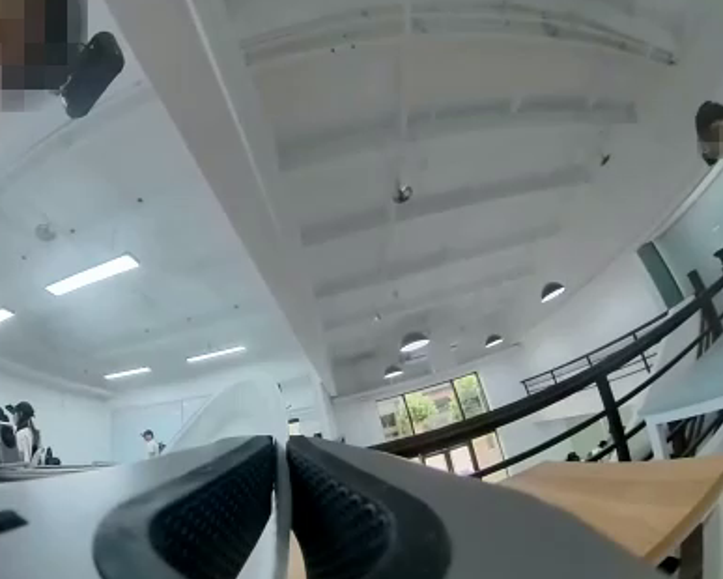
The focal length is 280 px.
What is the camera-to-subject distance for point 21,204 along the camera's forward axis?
162.0cm

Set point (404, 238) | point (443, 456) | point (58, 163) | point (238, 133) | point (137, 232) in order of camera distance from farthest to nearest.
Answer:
point (443, 456) → point (404, 238) → point (137, 232) → point (58, 163) → point (238, 133)

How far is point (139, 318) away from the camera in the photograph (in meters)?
4.420

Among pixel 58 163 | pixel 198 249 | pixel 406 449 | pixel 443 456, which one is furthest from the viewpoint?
pixel 443 456

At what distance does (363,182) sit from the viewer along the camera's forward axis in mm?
3586

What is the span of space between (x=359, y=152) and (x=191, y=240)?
7.979 feet

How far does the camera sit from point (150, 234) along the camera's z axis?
115.43 inches

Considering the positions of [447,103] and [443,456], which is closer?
[447,103]

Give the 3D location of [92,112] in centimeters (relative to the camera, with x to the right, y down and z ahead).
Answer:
(-197.4, -146.3, 135.7)

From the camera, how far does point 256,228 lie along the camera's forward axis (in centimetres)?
147.6

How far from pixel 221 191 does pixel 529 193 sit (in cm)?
519.0

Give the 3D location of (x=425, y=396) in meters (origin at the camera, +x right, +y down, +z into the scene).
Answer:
(1.981, 3.151, 8.361)

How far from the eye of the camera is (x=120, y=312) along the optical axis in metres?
4.037

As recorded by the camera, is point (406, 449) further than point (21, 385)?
No

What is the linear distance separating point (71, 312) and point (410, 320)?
25.506ft

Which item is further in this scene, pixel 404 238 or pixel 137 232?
pixel 404 238

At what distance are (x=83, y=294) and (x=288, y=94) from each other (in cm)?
446.7

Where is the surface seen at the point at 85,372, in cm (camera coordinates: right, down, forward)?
(-651.0, 205.0, 455.0)

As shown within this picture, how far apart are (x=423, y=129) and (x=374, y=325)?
5.021 meters

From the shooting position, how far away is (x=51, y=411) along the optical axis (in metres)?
3.439

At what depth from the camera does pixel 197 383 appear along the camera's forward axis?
18.645 ft

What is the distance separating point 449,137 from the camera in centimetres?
310.9

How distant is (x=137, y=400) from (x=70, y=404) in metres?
1.712
